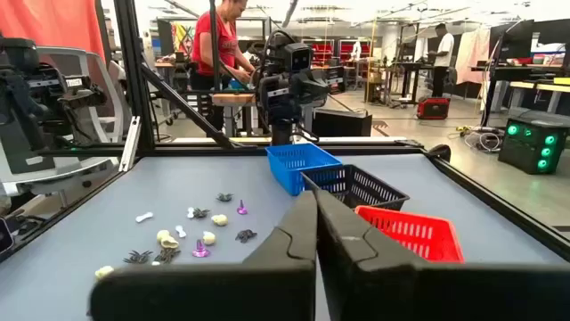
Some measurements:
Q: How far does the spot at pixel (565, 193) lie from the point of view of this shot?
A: 2.07 meters.
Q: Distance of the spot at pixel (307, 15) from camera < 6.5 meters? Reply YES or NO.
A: YES.
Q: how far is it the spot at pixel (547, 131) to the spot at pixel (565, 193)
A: 0.51 meters.
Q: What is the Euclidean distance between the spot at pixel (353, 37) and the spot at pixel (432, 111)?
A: 1.54 meters.
